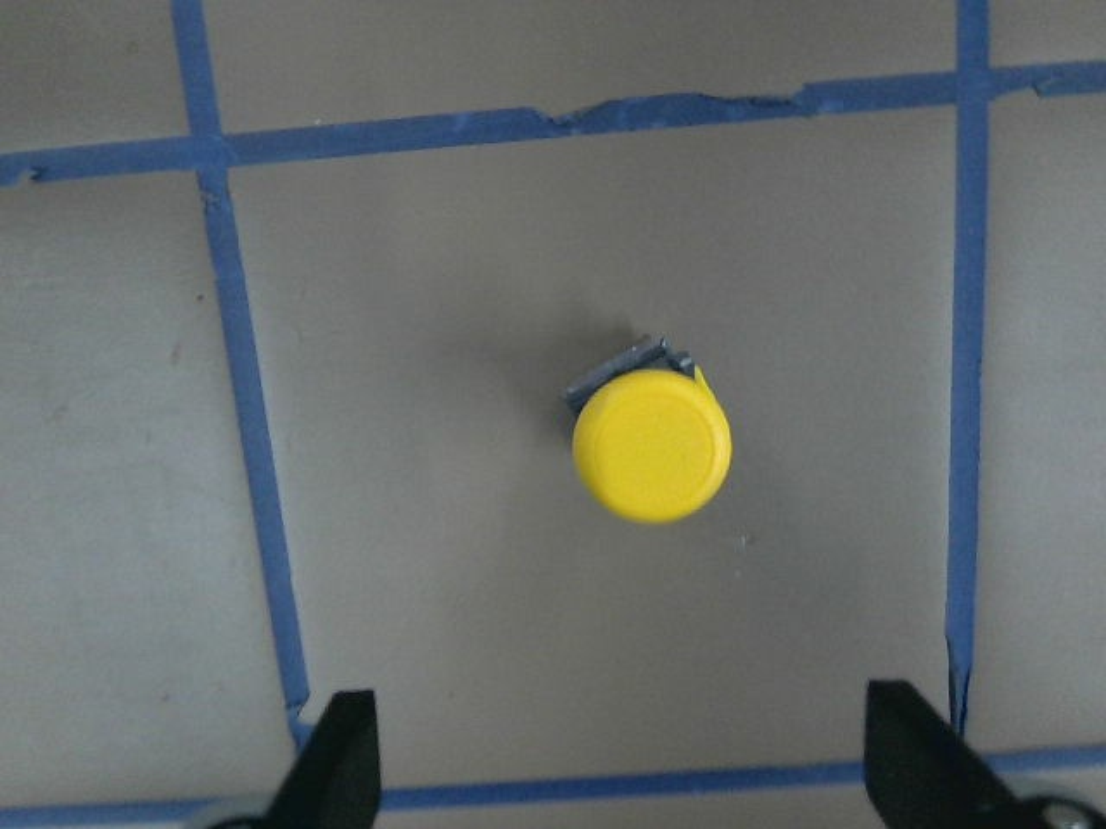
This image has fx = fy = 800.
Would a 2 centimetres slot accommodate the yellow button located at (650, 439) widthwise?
no
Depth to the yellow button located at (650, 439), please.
Maybe 20.2 centimetres.
